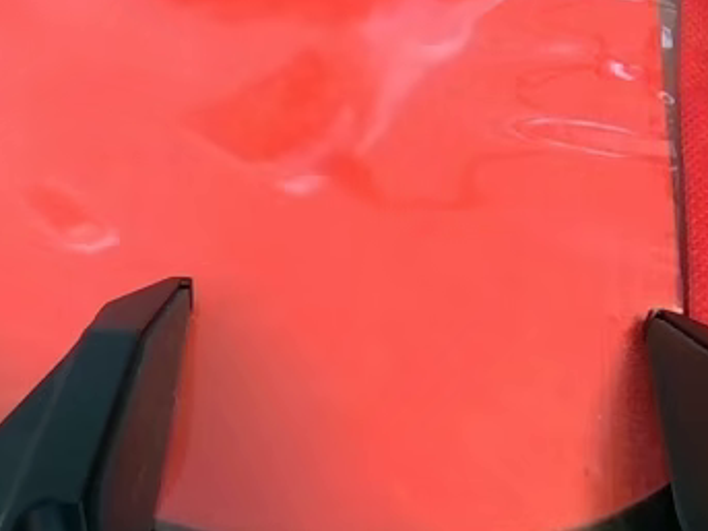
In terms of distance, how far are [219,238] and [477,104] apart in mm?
57

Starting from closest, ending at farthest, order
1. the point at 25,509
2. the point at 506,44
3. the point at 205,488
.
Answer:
the point at 25,509, the point at 205,488, the point at 506,44

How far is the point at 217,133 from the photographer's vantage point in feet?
0.483

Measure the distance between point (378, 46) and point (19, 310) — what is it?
0.084m

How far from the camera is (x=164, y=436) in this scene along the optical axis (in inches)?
4.30

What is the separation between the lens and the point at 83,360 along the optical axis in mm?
94

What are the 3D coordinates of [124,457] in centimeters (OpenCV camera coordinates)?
(-2.5, 2.1, 8.8)

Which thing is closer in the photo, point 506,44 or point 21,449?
point 21,449

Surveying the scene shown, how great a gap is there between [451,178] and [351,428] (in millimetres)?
51

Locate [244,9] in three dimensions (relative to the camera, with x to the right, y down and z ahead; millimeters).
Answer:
(-22, -51, 162)

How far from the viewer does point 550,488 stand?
0.120 m

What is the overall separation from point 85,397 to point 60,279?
1.83 inches

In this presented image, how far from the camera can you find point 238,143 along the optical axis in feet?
0.481

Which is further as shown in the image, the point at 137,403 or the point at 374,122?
the point at 374,122

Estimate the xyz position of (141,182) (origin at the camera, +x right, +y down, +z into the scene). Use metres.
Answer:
(-0.037, -0.014, 0.140)

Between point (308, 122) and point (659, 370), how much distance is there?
2.93 inches

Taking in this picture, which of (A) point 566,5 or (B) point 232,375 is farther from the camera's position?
(A) point 566,5

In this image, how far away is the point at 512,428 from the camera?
12.4 centimetres

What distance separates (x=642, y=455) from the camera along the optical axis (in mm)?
124

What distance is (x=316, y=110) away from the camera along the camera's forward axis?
0.152 meters

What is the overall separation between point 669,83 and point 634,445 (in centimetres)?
7.9

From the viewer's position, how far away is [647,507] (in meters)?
0.120

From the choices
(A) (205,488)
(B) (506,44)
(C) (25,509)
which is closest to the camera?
(C) (25,509)
